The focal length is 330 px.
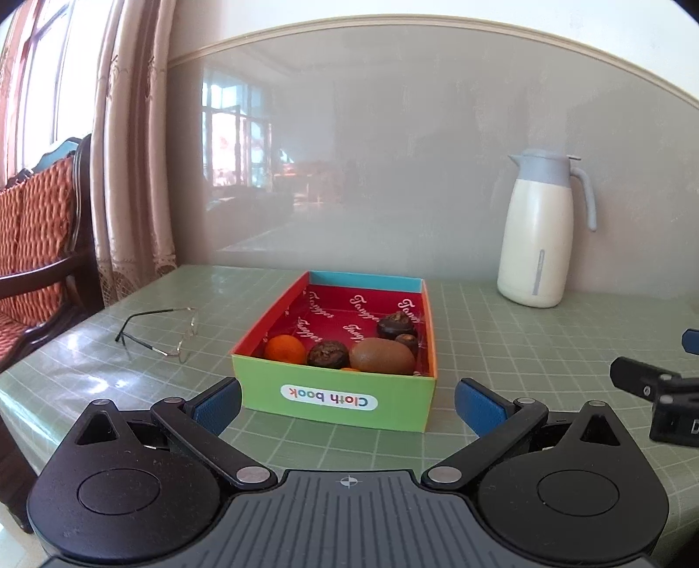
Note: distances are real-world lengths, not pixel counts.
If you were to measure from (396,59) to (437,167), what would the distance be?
231mm

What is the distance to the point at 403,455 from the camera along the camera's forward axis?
0.224 meters

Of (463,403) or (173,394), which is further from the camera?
(173,394)

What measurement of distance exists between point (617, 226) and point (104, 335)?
3.056 feet

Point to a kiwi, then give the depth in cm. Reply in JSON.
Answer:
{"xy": [381, 355], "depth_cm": 27.8}

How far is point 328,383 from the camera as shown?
23.5 cm

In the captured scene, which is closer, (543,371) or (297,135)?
(543,371)

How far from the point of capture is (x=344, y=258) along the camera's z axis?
2.160 feet

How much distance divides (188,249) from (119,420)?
0.755m

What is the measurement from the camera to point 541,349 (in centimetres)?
36.1

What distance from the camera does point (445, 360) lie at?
0.348m

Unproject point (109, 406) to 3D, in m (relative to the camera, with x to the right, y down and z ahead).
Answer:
(-0.073, 0.032, 0.076)

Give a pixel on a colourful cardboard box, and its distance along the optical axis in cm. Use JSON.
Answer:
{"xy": [337, 400], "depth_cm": 24.1}

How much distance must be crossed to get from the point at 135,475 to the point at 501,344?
0.400m

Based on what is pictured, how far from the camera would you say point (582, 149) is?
0.466m

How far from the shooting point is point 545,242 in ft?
1.436

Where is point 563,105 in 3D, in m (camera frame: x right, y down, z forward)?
(0.413, -0.380, 0.444)

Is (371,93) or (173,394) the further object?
(371,93)

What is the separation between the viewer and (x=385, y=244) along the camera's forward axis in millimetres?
630

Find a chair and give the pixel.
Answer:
[39,245]
